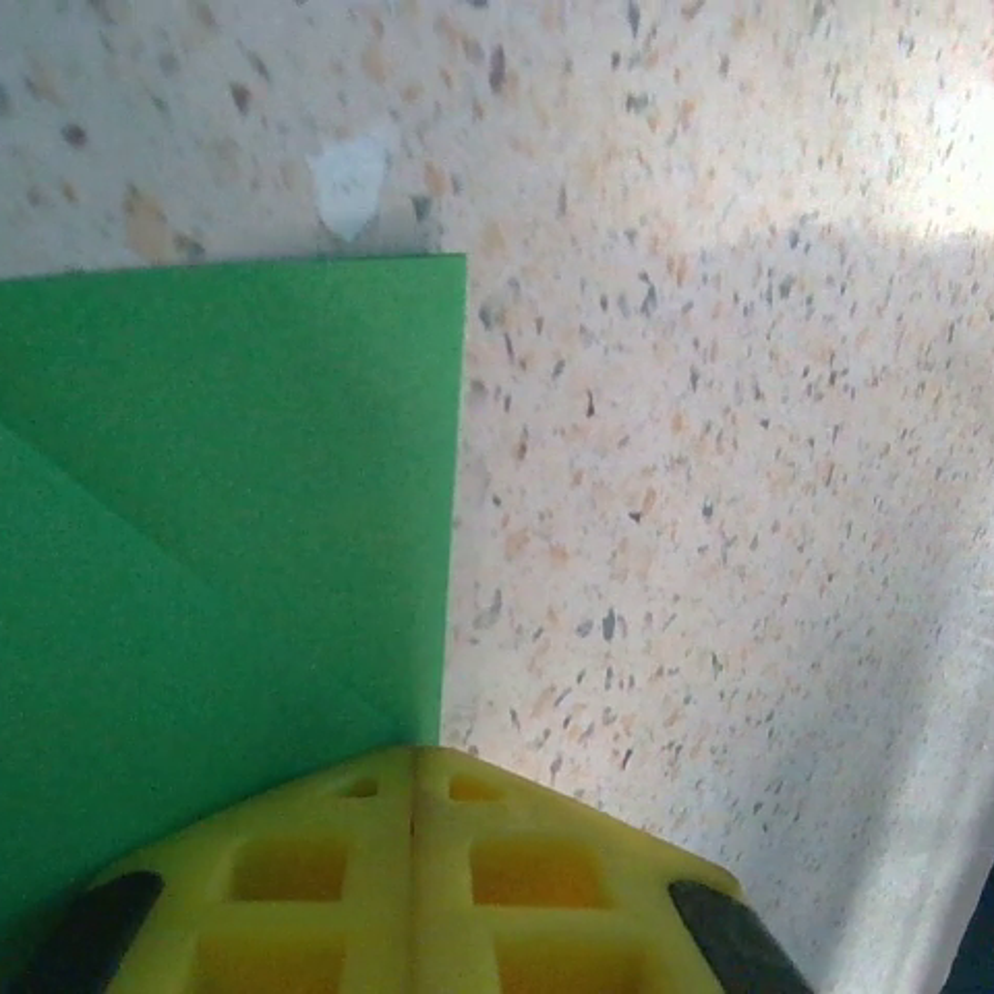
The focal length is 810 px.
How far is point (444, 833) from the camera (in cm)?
7.1
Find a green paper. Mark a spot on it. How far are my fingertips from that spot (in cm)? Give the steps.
Where the fingertips would meet: pixel (410, 792), depth ~ 9.3 cm
Green paper: pixel (48, 622), depth ~ 5.9 cm
Ahead = object depth - fingertip depth = 5.9 - 9.3 = -3.4 cm
Right of the fingertips ~ -2.7 cm
Down from the fingertips ~ -2.5 cm
Distance = sqrt(ahead**2 + right**2 + down**2) = sqrt((-3.4)**2 + (-2.7)**2 + (-2.5)**2) = 5.0 cm
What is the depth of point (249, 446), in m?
0.07
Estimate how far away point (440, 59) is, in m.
0.07
